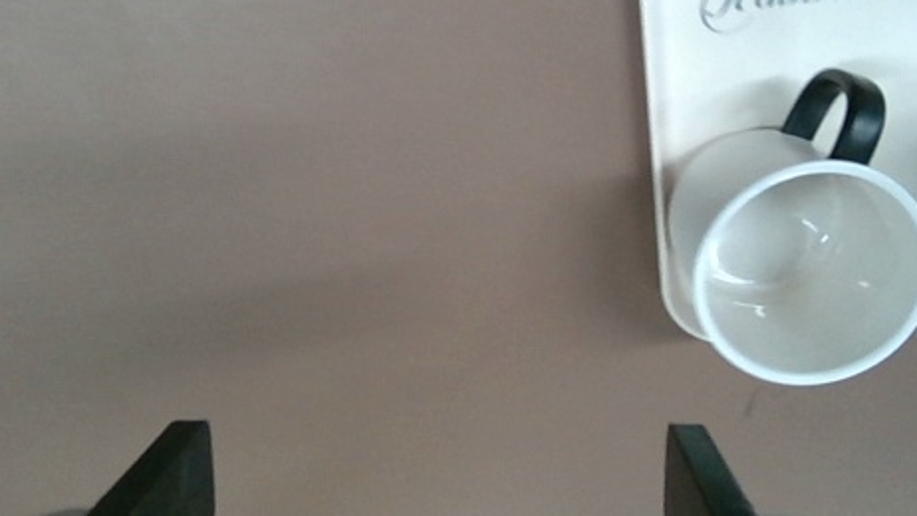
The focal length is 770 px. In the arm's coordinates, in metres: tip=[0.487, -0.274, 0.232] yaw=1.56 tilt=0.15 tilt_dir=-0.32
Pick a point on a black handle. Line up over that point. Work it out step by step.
Black handle: at (866, 106)
Spot straight below the gripper: (487, 190)
Offset right in the picture ≈ 0.152 m
Offset up in the picture ≈ 0.052 m
Picture right, in the arm's axes = (cos(yaw), sin(yaw)) = (cos(1.56), sin(1.56)) = (0.011, 1.000)
Picture up, in the arm's axes = (-sin(yaw), cos(yaw)) = (-1.000, 0.011)
Move = offset right · picture right + offset up · picture up = 0.152 · (0.011, 1.000) + 0.052 · (-1.000, 0.011) = (-0.050, 0.153) m
New position = tip + move = (0.487, -0.274) + (-0.050, 0.153) = (0.437, -0.121) m
Length of the move = √((-0.050)² + 0.153²) = 0.161 m
Already lined up (within 0.02 m)? 0.161 ≥ 0.02, so no
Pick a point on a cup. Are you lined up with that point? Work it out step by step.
Cup: at (800, 247)
Spot straight below the gripper: (487, 190)
Offset right in the picture ≈ 0.159 m
Offset up in the picture ≈ -0.031 m
Picture right, in the arm's axes = (cos(yaw), sin(yaw)) = (cos(1.56), sin(1.56)) = (0.011, 1.000)
Picture up, in the arm's axes = (-sin(yaw), cos(yaw)) = (-1.000, 0.011)
Move = offset right · picture right + offset up · picture up = 0.159 · (0.011, 1.000) + (-0.031) · (-1.000, 0.011) = (0.033, 0.159) m
New position = tip + move = (0.487, -0.274) + (0.033, 0.159) = (0.520, -0.115) m
Length of the move = √(0.033² + 0.159²) = 0.162 m
Lined up (within 0.02 m)? 0.162 ≥ 0.02, so no
